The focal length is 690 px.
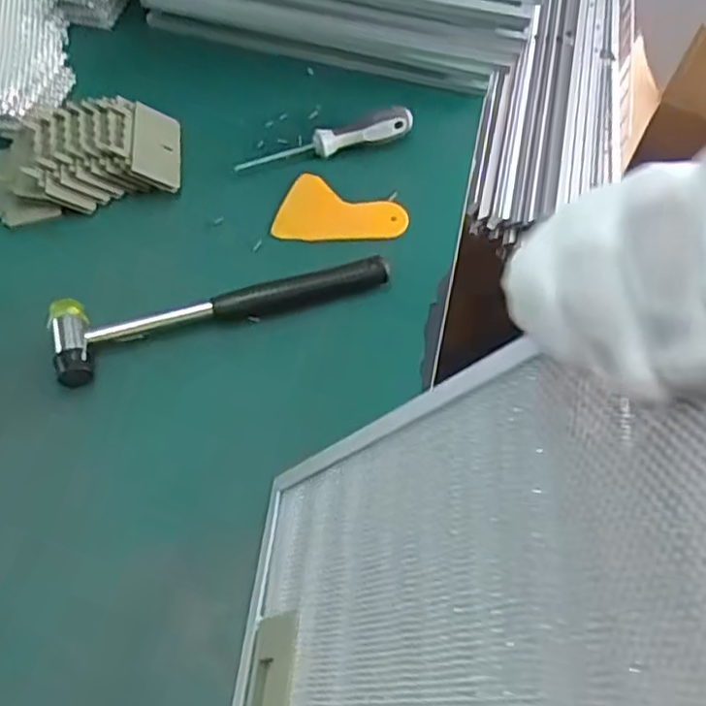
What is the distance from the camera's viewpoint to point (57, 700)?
40.8cm

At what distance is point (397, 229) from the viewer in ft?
1.84

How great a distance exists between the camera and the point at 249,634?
0.39 metres

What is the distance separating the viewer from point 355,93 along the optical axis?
645 millimetres

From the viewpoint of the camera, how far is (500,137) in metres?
0.71

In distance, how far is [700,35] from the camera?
1.14 meters

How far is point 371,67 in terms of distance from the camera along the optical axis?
63.9 cm

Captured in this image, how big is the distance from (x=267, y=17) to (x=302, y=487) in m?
0.43

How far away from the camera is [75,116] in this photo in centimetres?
55.9

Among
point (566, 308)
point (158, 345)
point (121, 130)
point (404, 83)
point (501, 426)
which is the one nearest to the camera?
point (566, 308)

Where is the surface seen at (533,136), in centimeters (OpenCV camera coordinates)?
(28.1, -33.7, 107.8)

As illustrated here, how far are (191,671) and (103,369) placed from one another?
204mm

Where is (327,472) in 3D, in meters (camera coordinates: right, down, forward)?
(-0.014, 0.067, 0.386)

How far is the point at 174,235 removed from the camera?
55.4cm

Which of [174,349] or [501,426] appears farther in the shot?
[174,349]

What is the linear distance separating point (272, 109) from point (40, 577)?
1.412 feet

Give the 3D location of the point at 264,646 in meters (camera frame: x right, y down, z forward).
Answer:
(-0.048, 0.160, 0.377)

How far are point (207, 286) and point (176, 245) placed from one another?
0.04 m

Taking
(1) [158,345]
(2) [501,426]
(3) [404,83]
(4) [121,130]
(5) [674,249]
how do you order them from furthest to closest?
(3) [404,83] > (4) [121,130] > (1) [158,345] > (2) [501,426] > (5) [674,249]

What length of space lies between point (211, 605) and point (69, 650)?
87 millimetres

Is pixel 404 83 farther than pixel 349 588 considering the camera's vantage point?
Yes
